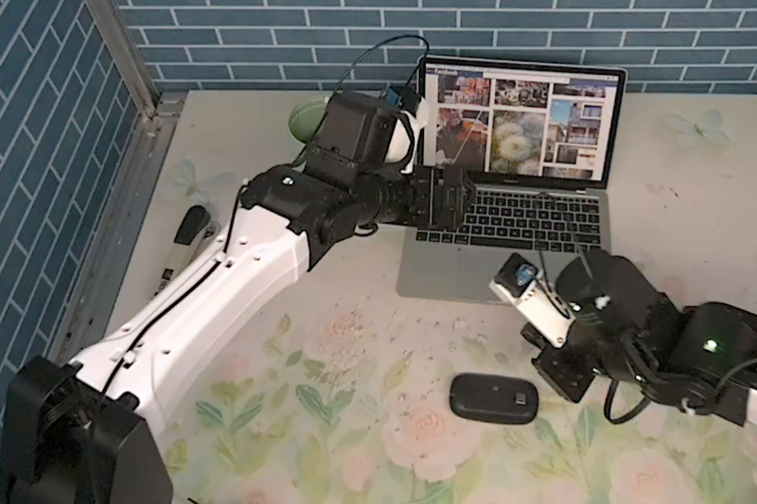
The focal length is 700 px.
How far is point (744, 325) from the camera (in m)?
0.545
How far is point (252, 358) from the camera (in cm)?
91.7
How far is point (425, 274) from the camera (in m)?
1.005
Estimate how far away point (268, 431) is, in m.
0.865
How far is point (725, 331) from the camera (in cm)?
54.4
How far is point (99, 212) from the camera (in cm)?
112.3
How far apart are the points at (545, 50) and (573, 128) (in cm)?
20.6
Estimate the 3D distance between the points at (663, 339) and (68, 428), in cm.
44.2
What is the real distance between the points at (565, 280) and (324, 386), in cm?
43.8
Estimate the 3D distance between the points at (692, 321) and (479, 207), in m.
0.535
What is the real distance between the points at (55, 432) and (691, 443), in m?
0.707
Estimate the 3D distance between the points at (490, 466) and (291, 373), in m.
0.283
